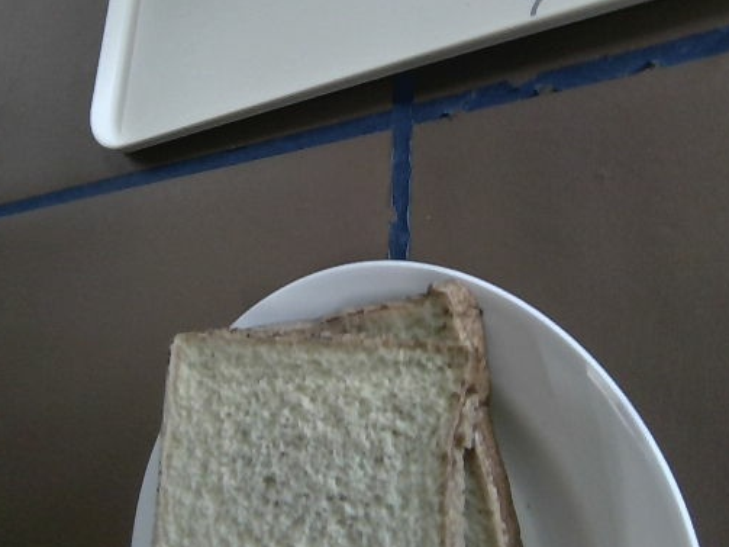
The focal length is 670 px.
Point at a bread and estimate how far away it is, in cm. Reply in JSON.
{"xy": [328, 446], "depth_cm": 19.9}
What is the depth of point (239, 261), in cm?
32.3
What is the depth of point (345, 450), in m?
0.197
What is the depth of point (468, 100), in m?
0.277
